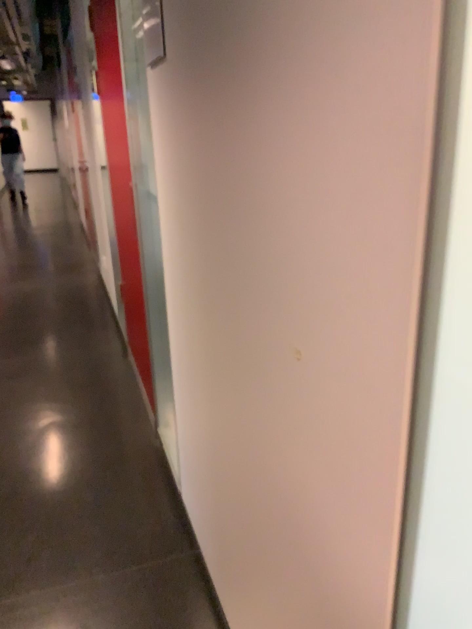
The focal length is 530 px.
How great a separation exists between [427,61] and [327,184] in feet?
0.60

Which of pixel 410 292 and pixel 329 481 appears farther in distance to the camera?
pixel 329 481

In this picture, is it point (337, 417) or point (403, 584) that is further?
point (337, 417)

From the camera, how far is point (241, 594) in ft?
4.00

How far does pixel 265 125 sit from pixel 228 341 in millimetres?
451

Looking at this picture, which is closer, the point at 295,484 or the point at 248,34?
the point at 248,34

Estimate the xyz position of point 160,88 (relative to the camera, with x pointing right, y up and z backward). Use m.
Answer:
(-0.19, 0.57, -1.36)

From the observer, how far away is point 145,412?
8.65 feet

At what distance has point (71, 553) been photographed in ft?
5.83

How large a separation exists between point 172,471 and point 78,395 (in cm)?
90

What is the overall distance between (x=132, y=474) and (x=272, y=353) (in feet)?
5.20

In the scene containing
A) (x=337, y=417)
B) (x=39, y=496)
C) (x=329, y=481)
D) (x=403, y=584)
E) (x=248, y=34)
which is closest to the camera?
(x=403, y=584)

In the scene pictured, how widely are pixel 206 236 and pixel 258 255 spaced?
30 centimetres

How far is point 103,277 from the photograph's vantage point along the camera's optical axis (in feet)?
16.0

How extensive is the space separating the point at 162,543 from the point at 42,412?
45.9 inches

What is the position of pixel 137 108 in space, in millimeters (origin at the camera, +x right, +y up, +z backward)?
(-344, 706, -1863)

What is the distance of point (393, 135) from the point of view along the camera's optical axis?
1.46 ft

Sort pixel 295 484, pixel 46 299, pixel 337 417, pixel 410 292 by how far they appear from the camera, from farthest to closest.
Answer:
pixel 46 299 > pixel 295 484 > pixel 337 417 > pixel 410 292

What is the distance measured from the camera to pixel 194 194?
1.14m

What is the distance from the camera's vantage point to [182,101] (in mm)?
1140

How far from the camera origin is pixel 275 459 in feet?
2.79

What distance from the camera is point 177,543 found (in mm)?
1794

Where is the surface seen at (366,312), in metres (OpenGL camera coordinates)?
(0.13, 0.00, -0.53)
